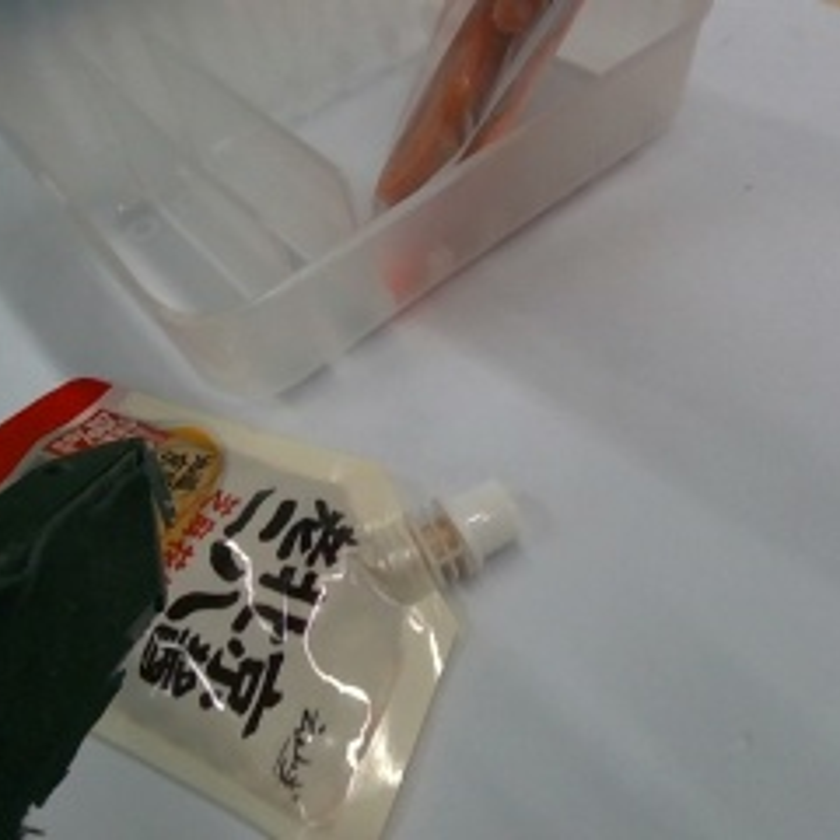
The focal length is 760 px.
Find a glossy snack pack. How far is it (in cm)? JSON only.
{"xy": [288, 656], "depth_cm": 17.8}
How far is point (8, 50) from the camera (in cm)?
24.3
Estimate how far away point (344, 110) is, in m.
0.331
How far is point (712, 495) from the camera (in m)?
0.209
